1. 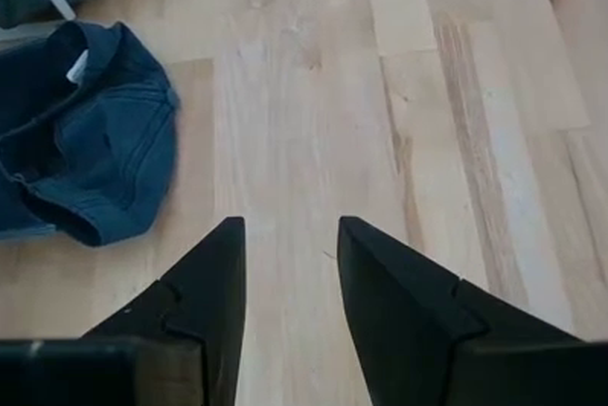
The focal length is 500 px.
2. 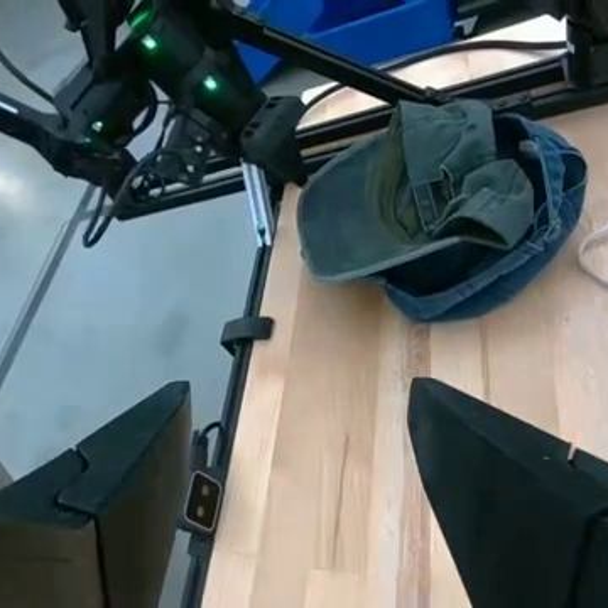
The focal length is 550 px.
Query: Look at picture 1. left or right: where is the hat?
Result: left
